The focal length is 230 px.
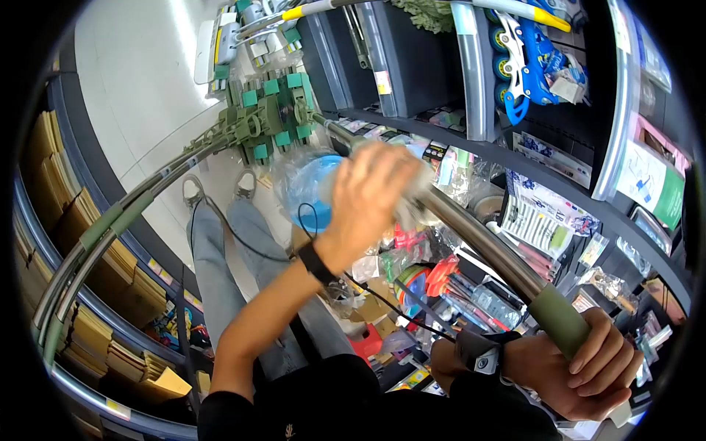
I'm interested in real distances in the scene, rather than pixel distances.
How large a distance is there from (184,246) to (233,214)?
369 millimetres

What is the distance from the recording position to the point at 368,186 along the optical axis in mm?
245

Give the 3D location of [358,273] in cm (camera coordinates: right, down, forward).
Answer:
(0.8, 31.7, 133.6)

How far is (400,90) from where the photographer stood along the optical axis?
1.884 ft

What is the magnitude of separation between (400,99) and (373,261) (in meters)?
0.97

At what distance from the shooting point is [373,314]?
5.377 feet

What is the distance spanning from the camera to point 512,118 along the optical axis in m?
0.36

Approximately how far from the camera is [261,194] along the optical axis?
3.989 ft

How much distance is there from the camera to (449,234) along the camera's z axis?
0.94 meters

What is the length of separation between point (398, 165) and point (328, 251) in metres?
0.14

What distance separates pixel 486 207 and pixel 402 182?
768 millimetres

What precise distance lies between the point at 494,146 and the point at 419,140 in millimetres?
215

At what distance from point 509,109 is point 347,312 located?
1456mm

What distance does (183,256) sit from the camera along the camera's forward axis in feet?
2.85

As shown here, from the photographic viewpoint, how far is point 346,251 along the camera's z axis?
28.5 cm

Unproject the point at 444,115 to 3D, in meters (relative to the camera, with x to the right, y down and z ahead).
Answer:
(0.280, -0.338, 0.630)

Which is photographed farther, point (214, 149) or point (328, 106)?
point (328, 106)

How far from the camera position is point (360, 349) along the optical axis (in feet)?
7.27

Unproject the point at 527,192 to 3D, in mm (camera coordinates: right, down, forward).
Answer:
(425, -69, 443)
